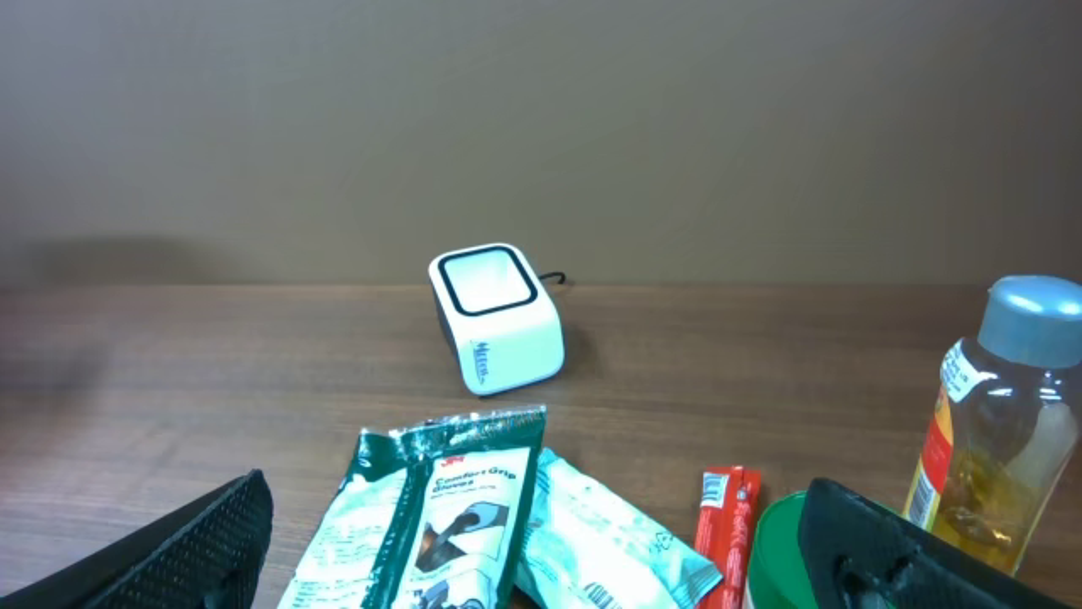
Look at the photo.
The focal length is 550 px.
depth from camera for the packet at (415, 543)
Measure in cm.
28.8 centimetres
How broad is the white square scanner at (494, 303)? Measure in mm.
92 millimetres
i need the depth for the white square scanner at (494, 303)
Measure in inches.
17.9 inches
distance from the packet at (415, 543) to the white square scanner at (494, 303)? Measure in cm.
21.2 centimetres
